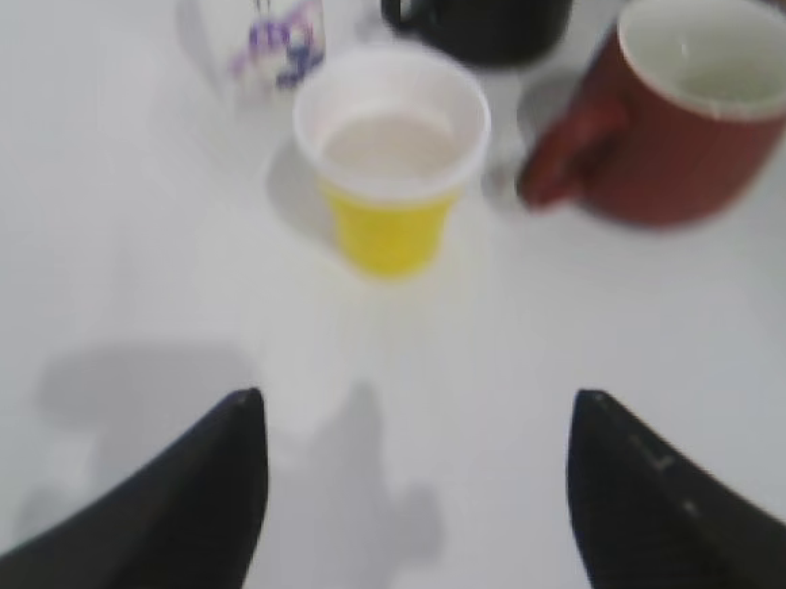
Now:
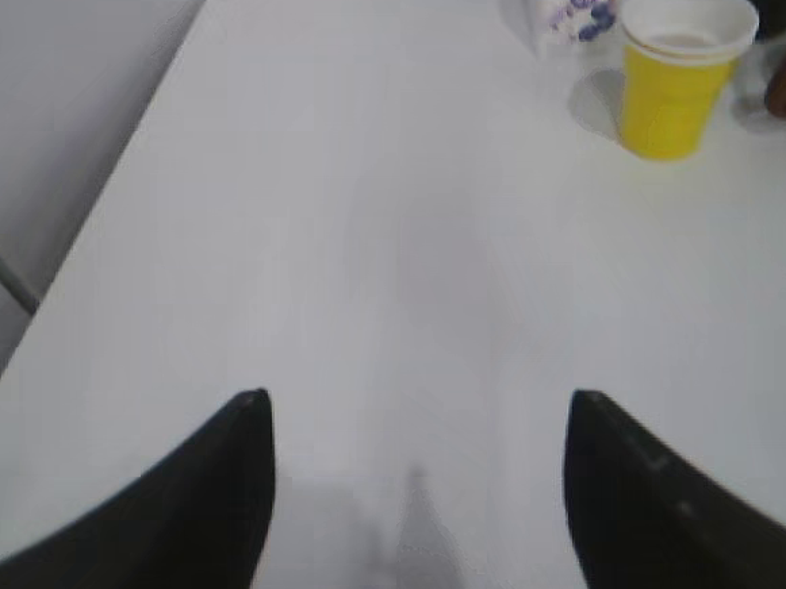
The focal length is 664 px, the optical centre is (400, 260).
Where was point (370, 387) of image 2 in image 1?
out of view
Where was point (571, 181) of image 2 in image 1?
[274, 337]
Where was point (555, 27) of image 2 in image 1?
[239, 77]
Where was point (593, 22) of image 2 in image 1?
[291, 67]
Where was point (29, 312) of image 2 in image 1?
out of view
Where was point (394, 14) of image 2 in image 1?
[14, 35]
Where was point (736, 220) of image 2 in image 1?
[489, 382]
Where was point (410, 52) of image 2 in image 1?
[37, 107]
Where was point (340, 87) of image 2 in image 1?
out of view
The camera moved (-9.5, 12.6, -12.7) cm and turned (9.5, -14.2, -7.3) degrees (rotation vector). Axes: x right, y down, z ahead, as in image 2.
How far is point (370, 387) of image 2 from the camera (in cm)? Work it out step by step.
Same point in image 1: out of view, so can't triangulate
Depth by eye ≈ 32.9 cm
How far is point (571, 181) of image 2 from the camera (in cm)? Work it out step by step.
Same point in image 1: (274, 337)
Lens distortion: small
With the camera's turn undone = (274, 337) rotated by (-9.5, 14.2, 7.3) degrees = (423, 443)
Parallax in y = 443 - 181 = 262 px
Pixels from centre = 443 - 260 = 183 px
Depth = (focal length × move down - pixels from centre × move ahead) / parallax = (664 × 12.6 - 183 × (-12.7)) / 262 = (8366.4 - (-2324.1)) / 262 = 10690.5 / 262 = 40.8 cm
